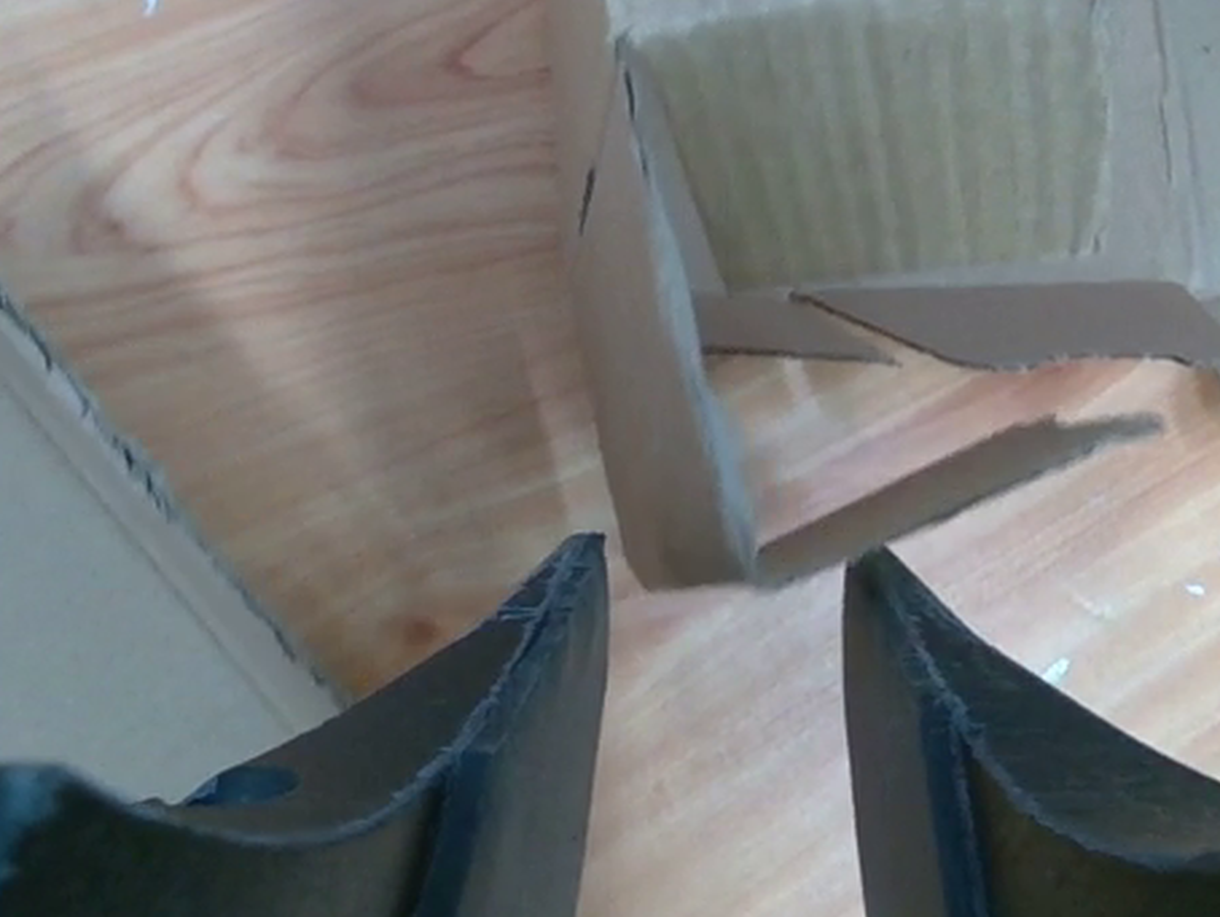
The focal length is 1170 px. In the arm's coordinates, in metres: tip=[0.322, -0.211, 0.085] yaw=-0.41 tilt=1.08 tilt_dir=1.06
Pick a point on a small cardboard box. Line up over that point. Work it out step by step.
Small cardboard box: at (976, 95)
Going straight down, the gripper lands at: (721, 563)
Gap right in the image ≈ 0.019 m
Gap up in the image ≈ 0.045 m
Image right, in the arm's axes = (cos(yaw), sin(yaw)) = (cos(-0.41), sin(-0.41)) = (0.917, -0.399)
Image up, in the arm's axes = (-sin(yaw), cos(yaw)) = (0.399, 0.917)
Move = gap right · image right + gap up · image up = 0.019 · (0.917, -0.399) + 0.045 · (0.399, 0.917) = (0.035, 0.034) m
Goal = tip + move = (0.322, -0.211) + (0.035, 0.034) = (0.357, -0.177) m
Length of the move = √(0.035² + 0.034²) = 0.049 m
Lined up before moving (within 0.02 m)? 0.049 ≥ 0.02, so no
